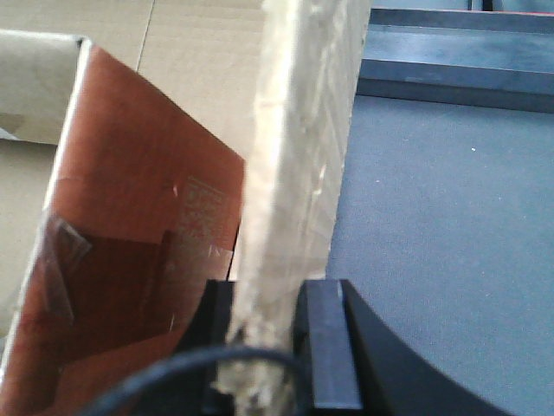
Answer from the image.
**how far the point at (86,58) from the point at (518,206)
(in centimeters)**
65.4

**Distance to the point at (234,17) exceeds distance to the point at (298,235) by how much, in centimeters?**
19.9

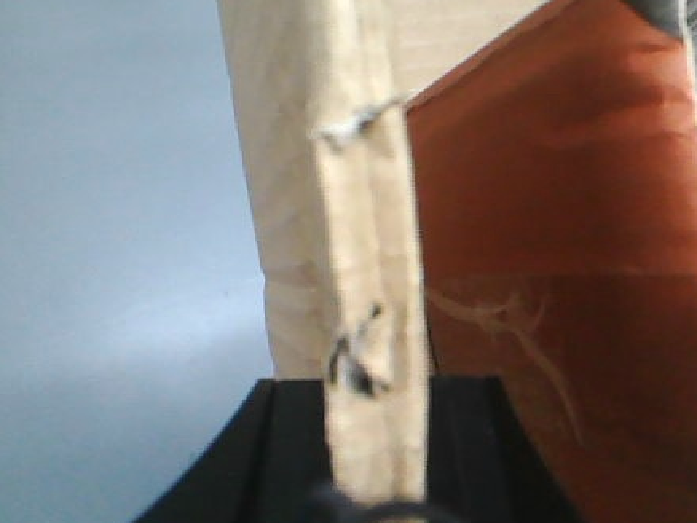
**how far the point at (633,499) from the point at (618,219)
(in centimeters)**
7.2

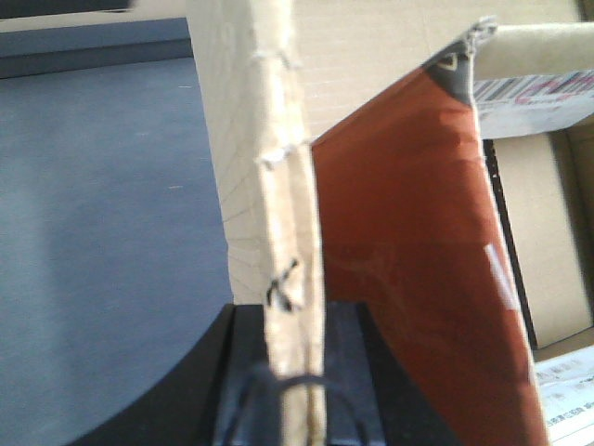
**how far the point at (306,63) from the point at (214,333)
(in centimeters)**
21.6

